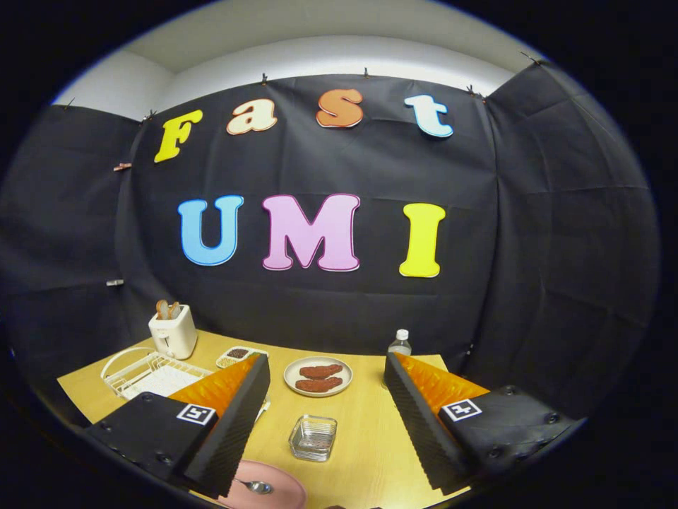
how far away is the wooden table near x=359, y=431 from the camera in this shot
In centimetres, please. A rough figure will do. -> About 36 cm
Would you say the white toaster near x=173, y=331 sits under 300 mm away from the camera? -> No
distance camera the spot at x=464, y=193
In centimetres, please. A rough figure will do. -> About 78 cm
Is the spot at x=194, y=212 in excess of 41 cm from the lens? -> Yes
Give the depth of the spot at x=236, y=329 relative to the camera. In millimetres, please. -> About 836 mm
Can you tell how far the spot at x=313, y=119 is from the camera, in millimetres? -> About 760 mm
